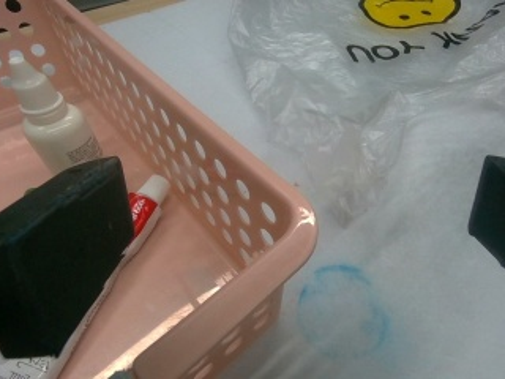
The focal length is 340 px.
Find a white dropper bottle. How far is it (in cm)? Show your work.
Position in the image: (57, 130)
Opposite edges: (24, 124), (65, 101)
Size in the image = √((65 - 24)² + (124 - 101)²) = 47 px
Real size ≈ 2.4 cm
Depth = focal length · real size / size in the image = 340 · 2.4 / 47 = 17.4 cm
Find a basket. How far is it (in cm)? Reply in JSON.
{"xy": [161, 300], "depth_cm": 17.2}
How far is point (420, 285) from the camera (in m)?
0.182
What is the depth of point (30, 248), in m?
0.054
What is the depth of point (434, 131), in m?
0.263
